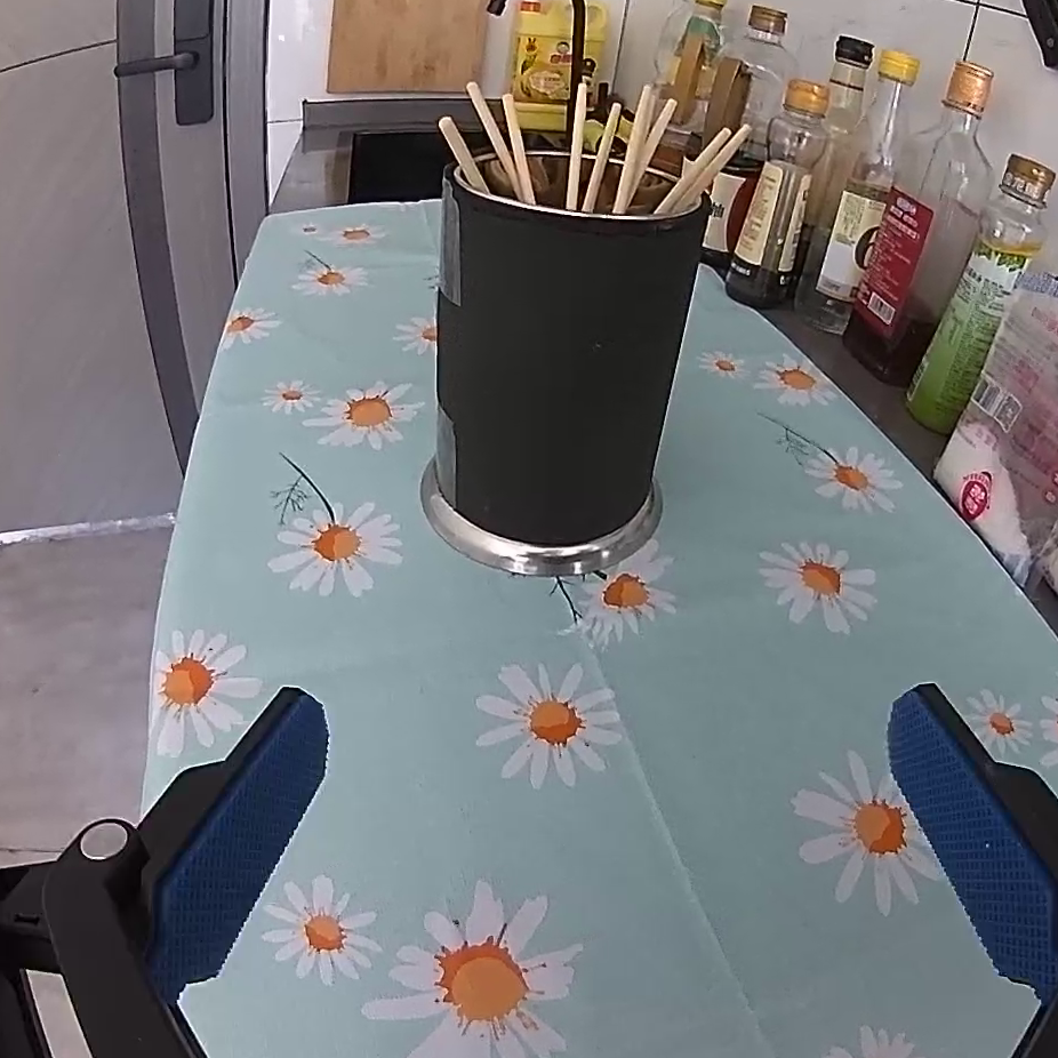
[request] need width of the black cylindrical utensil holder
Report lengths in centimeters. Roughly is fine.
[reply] 10 cm.
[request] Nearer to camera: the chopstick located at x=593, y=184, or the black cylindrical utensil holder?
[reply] The black cylindrical utensil holder.
